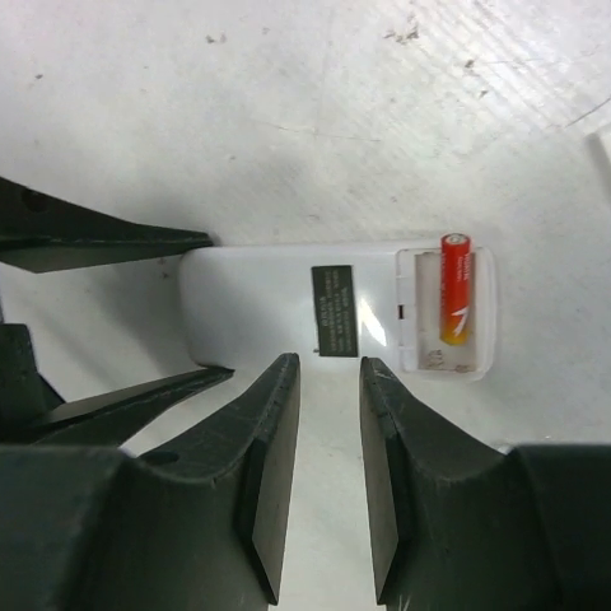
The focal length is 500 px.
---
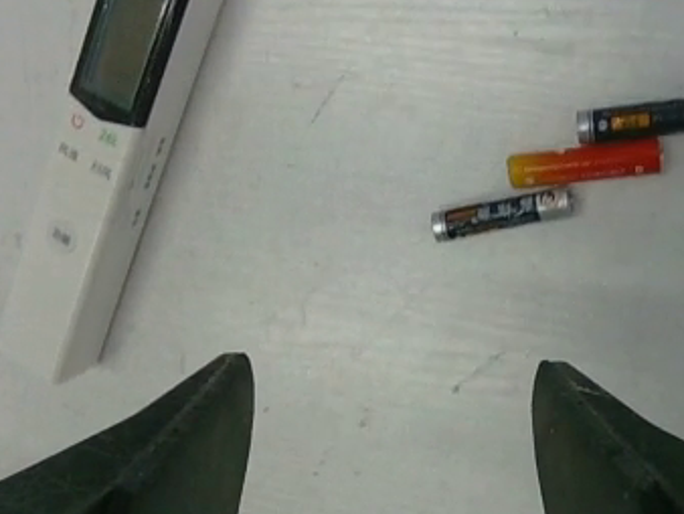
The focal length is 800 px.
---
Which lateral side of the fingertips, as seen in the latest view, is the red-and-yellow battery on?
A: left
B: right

B

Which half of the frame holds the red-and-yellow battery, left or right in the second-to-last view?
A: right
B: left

A

